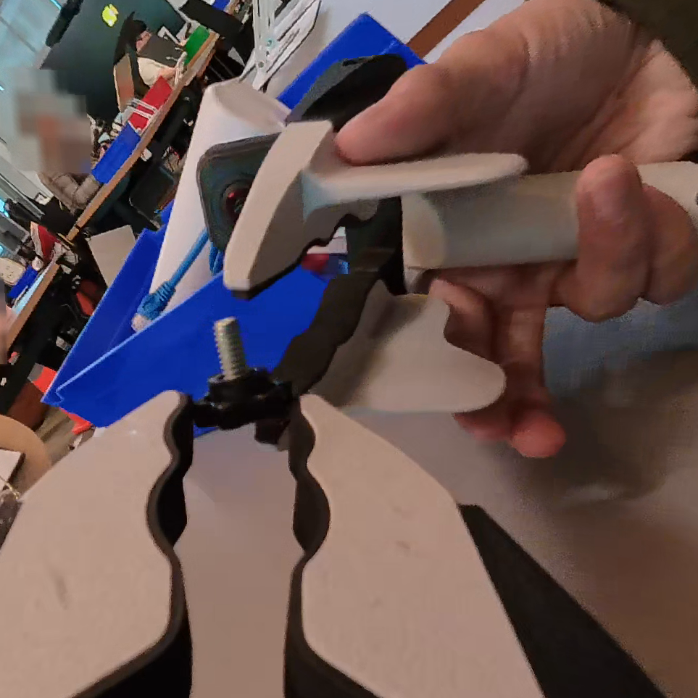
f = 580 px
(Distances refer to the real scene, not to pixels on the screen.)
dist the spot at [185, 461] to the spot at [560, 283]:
13.8 centimetres
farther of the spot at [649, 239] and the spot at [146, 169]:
The spot at [146, 169]
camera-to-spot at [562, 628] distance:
7.5 centimetres
